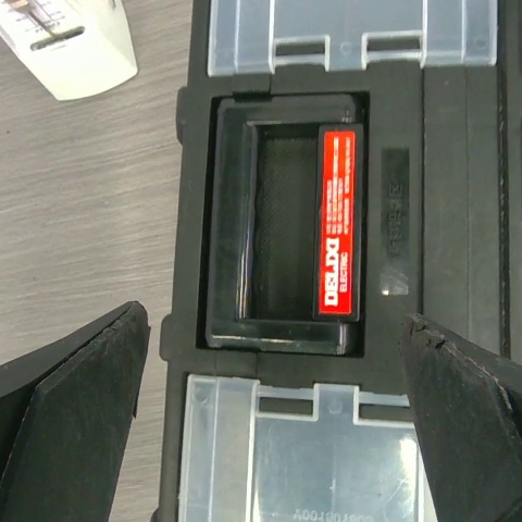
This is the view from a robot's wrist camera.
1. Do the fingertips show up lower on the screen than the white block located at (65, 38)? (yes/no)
Yes.
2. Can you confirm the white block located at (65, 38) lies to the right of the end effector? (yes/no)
no
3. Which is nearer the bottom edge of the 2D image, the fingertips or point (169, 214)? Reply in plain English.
The fingertips are nearer the bottom of the 2D image than point (169, 214).
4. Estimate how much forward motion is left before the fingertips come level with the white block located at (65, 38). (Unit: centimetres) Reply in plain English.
The gripper's remaining advance to be level with the white block located at (65, 38) is 34.1 cm.
